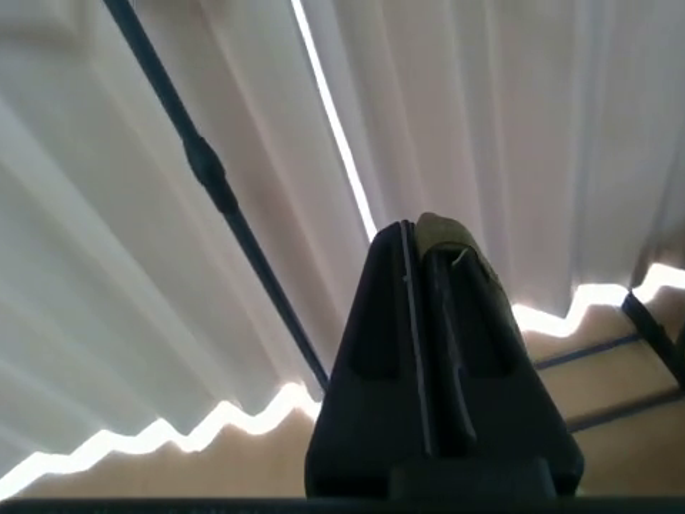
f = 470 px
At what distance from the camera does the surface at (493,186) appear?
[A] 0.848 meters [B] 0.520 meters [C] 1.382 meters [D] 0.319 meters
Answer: A
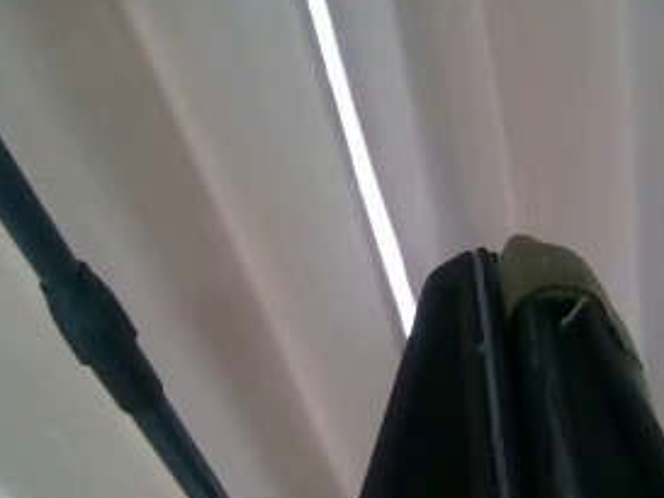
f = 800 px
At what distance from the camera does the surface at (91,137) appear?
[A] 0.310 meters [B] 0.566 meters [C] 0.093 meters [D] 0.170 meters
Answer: B
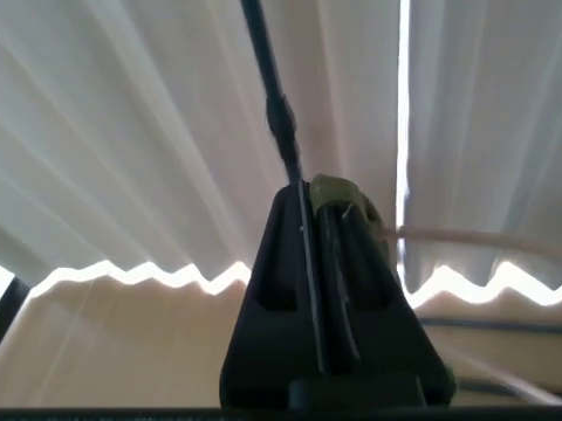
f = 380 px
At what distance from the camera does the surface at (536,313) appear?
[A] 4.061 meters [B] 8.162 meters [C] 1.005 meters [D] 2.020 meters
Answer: C
